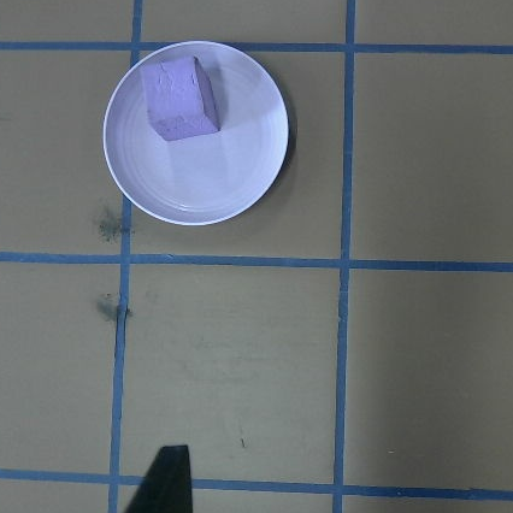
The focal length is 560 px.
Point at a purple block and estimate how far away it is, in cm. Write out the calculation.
Pixel: (177, 84)
Edges: (172, 60), (187, 136)
Apparent span = sqrt((187 - 172)**2 + (136 - 60)**2) = 77 px
Actual span ~ 7.8 cm
Distance = focal length * actual span / apparent span = 560 * 7.8 / 77 = 56.7 cm
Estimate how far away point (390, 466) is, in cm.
58.5
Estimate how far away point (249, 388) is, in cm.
59.7
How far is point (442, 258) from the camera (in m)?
0.60
